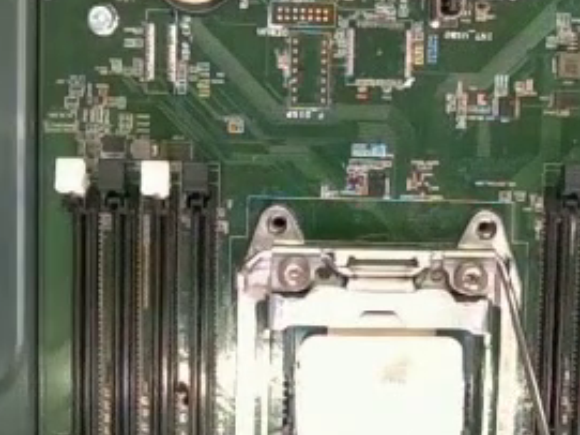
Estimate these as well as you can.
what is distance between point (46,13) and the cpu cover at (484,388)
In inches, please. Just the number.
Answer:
5.9
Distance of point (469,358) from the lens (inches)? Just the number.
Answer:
8.8
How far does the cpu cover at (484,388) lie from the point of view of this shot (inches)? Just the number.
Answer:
8.8
